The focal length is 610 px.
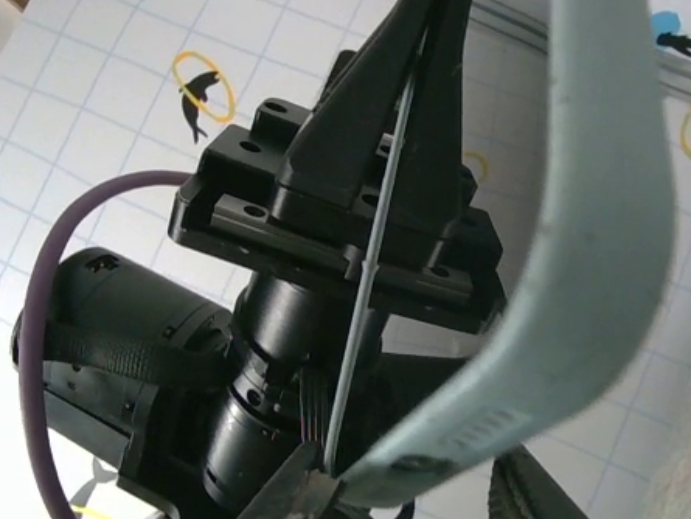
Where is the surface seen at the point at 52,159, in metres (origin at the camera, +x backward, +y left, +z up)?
(-0.806, 0.375, 0.129)

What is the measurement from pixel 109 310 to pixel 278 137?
8.4cm

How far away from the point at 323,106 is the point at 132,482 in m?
0.16

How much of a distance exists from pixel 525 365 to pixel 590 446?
691 mm

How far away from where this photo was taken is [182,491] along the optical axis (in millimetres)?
227

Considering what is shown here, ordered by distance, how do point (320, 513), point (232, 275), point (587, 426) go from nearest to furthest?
point (320, 513)
point (587, 426)
point (232, 275)

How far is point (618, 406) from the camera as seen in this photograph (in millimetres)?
672

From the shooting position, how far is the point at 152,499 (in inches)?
8.83

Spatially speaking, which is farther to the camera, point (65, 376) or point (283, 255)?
point (65, 376)

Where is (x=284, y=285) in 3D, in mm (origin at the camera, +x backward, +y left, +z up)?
(-177, 17, -7)

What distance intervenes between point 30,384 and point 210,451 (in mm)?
65

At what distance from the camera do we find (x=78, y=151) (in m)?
0.80

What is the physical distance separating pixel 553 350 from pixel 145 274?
0.649 feet

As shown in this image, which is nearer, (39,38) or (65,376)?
(65,376)

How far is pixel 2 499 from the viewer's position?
2.487 feet

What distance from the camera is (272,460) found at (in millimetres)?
201

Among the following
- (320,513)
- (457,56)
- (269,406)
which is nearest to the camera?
(320,513)

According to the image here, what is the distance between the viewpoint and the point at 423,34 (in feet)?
0.49

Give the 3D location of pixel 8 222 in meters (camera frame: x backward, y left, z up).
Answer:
(-0.802, 0.425, 0.047)

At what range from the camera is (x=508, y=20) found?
0.15 m

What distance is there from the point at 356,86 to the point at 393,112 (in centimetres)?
1.3

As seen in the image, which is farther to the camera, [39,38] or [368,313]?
[39,38]

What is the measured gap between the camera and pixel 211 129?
2.583ft
